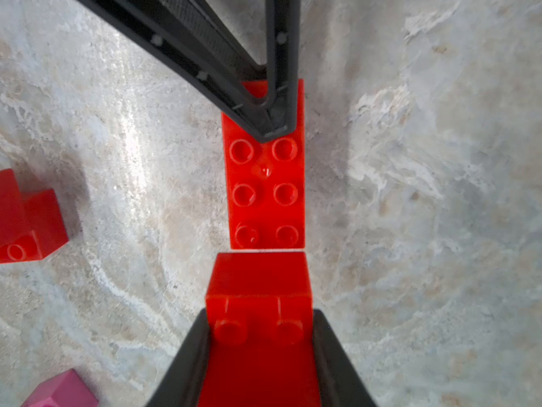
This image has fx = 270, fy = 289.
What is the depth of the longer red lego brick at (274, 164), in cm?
10.3
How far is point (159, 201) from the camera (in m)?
0.15
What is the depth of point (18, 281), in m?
0.17
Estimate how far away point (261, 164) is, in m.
0.10
